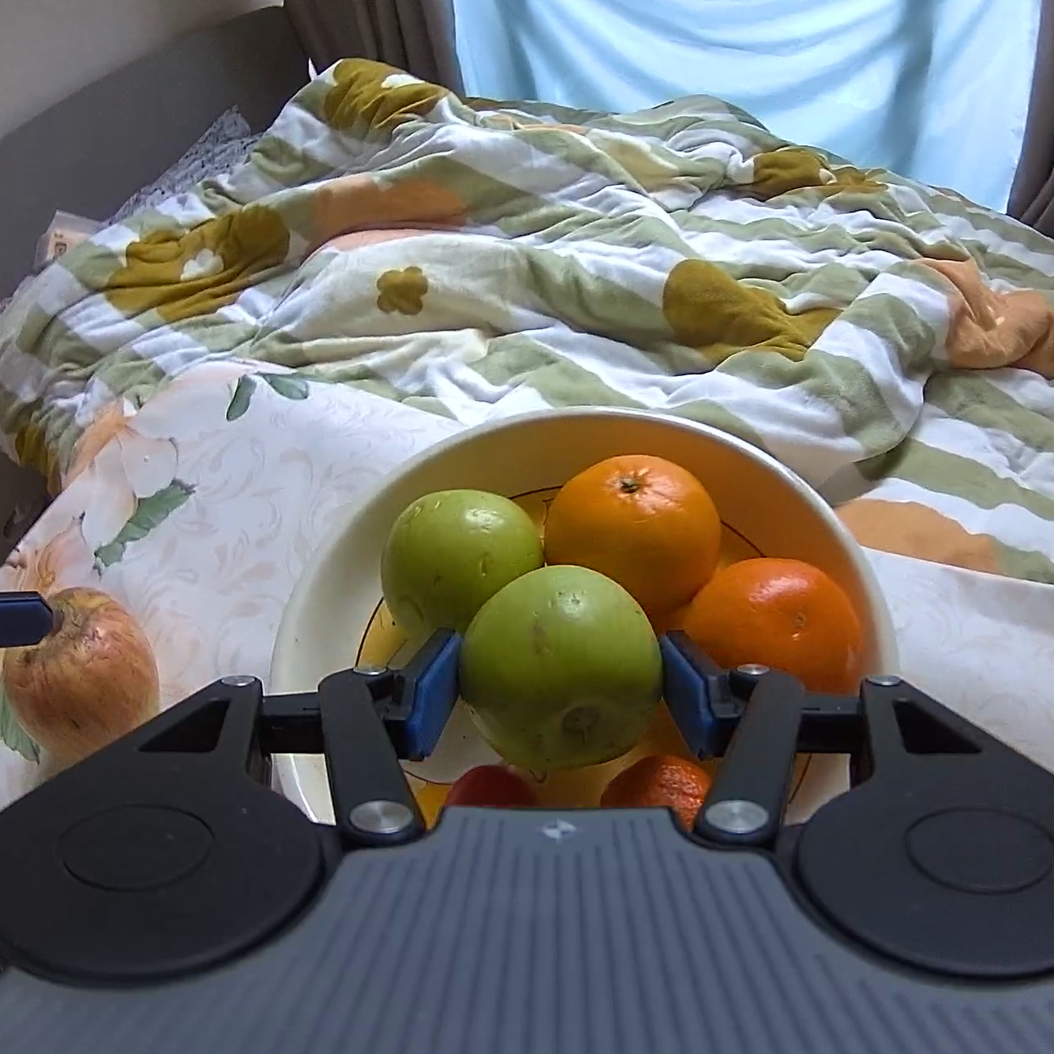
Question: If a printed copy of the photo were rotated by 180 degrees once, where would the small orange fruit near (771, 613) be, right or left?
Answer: left

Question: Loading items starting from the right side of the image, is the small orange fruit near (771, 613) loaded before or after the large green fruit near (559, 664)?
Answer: before

